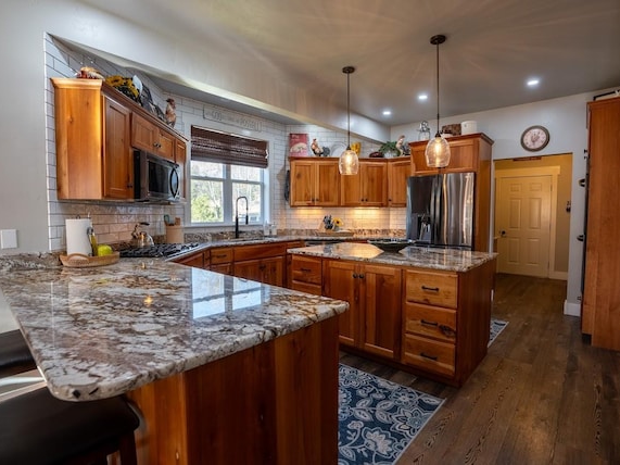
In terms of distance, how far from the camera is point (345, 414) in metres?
2.01

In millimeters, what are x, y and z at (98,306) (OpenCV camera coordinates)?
(-772, 272, 1221)

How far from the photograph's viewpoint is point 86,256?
2160mm

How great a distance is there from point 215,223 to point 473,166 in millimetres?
3500

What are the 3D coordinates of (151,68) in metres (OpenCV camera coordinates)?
(-1.30, -1.34, 2.73)

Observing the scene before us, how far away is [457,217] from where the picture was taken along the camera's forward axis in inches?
161

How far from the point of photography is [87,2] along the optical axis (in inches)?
91.5

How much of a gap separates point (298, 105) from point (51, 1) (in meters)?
2.33

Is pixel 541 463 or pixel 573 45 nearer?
pixel 541 463

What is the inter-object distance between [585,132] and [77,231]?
5270mm

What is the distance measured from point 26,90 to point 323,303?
7.57 ft

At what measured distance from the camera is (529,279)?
5.84 meters

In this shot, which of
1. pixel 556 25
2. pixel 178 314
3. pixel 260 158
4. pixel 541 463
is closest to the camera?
pixel 178 314

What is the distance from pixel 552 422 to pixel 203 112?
457 centimetres

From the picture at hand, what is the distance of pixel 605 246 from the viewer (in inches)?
112

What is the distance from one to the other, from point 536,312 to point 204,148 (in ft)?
15.6

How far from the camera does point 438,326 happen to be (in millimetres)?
2261

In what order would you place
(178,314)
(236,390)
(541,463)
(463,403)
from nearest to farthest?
(236,390)
(178,314)
(541,463)
(463,403)

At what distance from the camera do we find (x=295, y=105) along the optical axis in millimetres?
3903

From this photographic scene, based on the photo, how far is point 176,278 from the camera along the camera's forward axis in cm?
174

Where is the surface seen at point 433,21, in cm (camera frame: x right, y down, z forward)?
(96, -164, 248)

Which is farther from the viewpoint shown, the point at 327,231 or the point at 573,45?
the point at 327,231

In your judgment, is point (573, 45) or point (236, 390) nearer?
point (236, 390)
